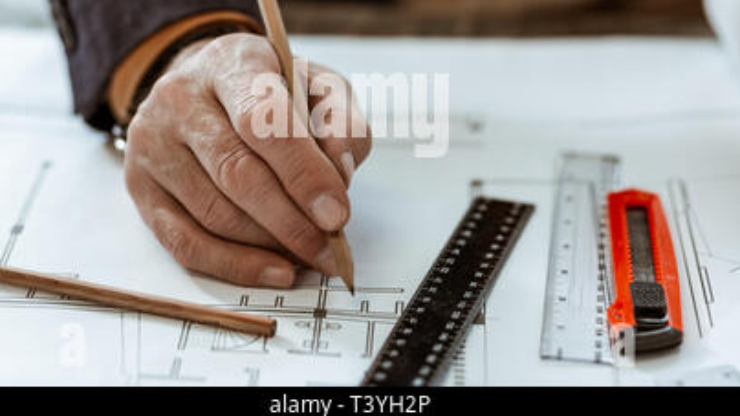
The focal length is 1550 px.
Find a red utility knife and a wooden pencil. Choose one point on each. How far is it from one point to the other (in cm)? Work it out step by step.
Red utility knife: at (643, 272), depth ≈ 66.9 cm
Wooden pencil: at (286, 68), depth ≈ 67.3 cm
Gap across the image ≈ 17.8 cm
Depth gap = 67.3 - 66.9 = 0.4 cm
Straight-line distance = √(gap across the image² + depth gap²) = √(17.8² + 0.4²) = 17.8 cm
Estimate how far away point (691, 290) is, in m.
0.67
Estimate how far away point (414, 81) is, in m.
0.87
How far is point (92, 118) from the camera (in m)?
0.80
